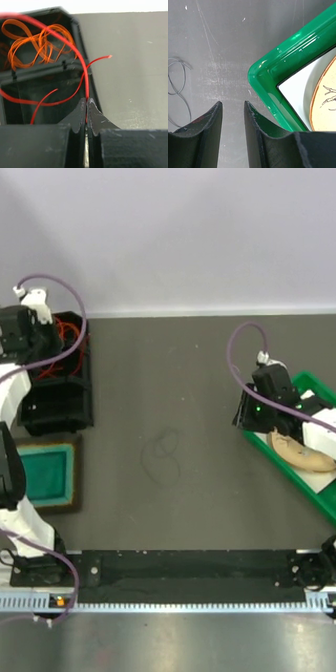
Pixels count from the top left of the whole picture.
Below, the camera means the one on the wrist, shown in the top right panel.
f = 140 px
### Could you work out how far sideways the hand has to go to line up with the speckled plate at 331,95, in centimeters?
right 12.5

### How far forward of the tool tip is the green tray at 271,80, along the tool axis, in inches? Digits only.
2.3

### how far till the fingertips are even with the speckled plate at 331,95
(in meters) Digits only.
0.021

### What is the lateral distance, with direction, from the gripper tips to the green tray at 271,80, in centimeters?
right 5.7

